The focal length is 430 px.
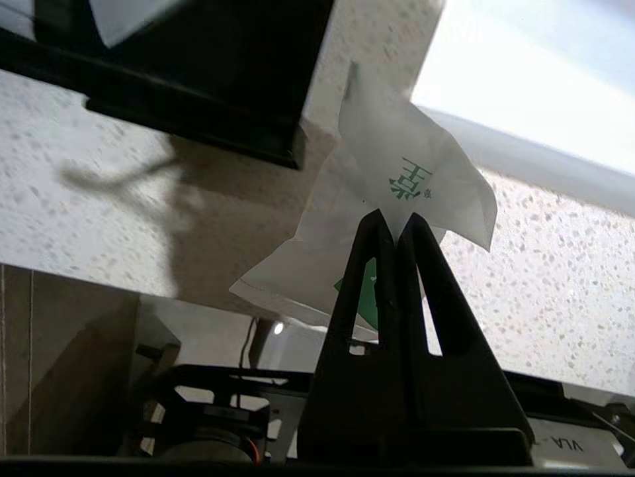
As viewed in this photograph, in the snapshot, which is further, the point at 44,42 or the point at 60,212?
the point at 60,212

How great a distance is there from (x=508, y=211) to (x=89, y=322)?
3.174 ft

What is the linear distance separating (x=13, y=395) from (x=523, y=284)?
78.7 centimetres

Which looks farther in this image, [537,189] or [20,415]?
[20,415]

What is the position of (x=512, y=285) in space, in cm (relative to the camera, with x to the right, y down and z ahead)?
(12.2, 2.9, 25.8)

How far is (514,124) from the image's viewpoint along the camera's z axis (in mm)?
339

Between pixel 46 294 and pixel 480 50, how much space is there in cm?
73.3

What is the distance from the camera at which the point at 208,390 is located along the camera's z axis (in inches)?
15.63

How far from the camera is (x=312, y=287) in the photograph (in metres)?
0.15

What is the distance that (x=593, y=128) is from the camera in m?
0.34

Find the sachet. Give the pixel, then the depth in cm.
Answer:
(389, 152), 12.1 cm

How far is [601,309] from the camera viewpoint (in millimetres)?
267

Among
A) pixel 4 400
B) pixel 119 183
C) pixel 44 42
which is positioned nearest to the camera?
pixel 44 42

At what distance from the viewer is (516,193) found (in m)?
0.23

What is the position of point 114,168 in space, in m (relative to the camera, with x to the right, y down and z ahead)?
(-0.101, -0.035, 0.226)

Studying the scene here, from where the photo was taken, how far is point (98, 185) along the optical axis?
23.0 centimetres

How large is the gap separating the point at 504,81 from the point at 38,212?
32.8cm

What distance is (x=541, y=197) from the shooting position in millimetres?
232
